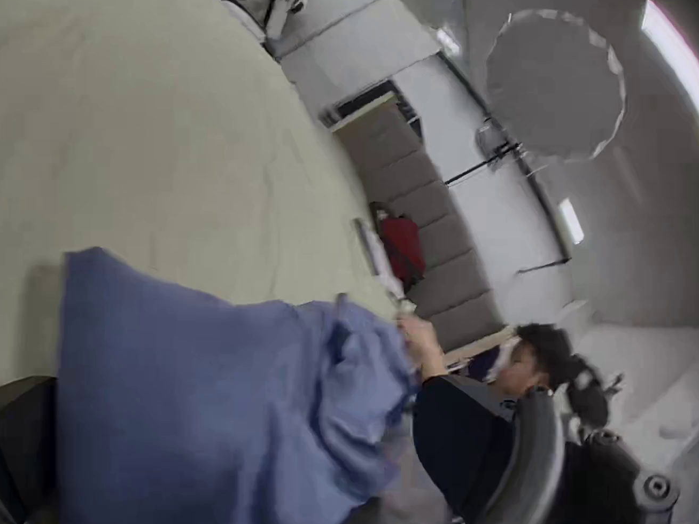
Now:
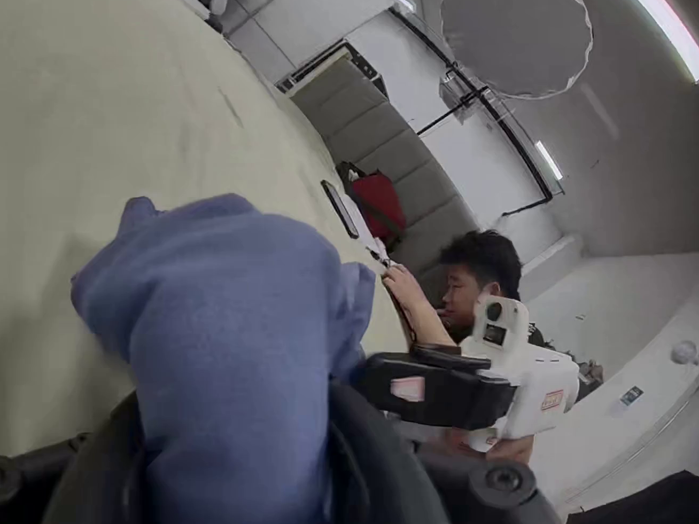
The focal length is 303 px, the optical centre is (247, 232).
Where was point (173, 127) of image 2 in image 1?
[259, 162]
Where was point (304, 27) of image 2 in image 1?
[352, 62]
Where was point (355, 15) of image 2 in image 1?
[404, 56]
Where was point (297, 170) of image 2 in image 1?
[338, 207]
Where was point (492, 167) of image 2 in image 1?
[516, 222]
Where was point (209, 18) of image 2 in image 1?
[264, 42]
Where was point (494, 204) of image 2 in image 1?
[512, 260]
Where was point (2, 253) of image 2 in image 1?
[174, 249]
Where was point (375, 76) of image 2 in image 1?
[414, 118]
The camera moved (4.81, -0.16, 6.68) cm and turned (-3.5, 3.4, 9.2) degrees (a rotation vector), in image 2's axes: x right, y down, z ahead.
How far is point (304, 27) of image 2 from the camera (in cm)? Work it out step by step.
Same point in image 1: (352, 62)
Lens distortion: too large to triangulate
Estimated depth ≈ 255.7 cm
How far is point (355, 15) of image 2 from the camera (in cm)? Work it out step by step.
Same point in image 1: (404, 56)
Lens distortion: too large to triangulate
Estimated depth ≈ 229.7 cm
